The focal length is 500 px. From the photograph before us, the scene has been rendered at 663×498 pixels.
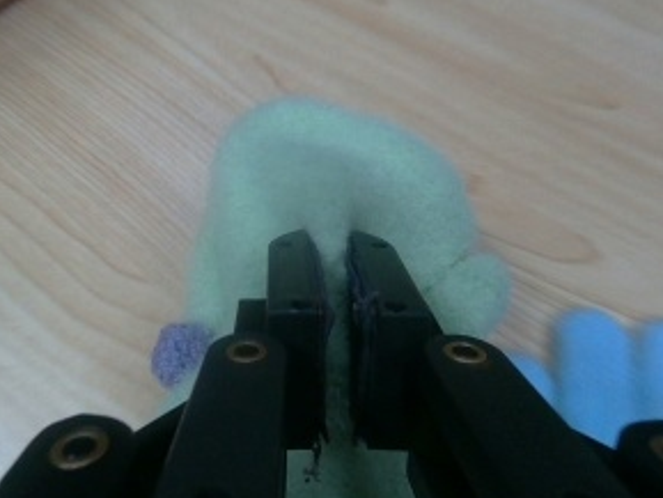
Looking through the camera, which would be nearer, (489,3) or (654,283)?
(654,283)

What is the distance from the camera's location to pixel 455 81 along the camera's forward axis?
0.197 metres

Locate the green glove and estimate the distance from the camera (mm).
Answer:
[331,170], 138 mm

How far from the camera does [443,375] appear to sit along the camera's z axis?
66mm

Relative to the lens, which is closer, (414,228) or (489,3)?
(414,228)

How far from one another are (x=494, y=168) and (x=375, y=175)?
2.40 inches

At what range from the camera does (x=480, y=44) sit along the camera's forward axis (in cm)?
20.7

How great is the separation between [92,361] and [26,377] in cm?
1.9

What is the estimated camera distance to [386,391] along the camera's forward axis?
7.5 cm

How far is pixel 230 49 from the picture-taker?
19.6cm

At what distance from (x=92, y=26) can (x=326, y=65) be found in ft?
0.323

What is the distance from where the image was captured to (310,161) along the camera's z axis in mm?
138

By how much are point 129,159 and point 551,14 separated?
0.594 feet

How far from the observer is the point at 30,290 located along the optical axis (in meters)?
0.146

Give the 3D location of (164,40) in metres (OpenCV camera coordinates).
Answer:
(-0.068, -0.085, 0.195)

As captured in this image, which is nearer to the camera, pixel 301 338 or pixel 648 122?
pixel 301 338

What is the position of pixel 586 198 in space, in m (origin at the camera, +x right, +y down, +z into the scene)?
(0.085, -0.017, 0.178)

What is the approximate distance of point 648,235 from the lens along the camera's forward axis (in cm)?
17.3
